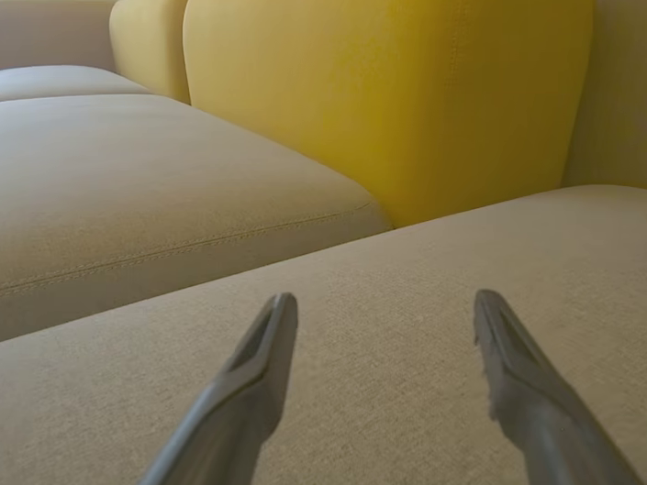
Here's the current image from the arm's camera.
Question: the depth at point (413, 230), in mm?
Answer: ~395 millimetres.

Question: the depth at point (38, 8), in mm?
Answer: ~2302 millimetres.

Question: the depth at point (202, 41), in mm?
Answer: ~1272 millimetres.

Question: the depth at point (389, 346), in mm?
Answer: ~232 millimetres.

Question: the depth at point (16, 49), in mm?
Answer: ~2326 millimetres.

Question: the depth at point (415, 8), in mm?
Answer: ~575 millimetres.

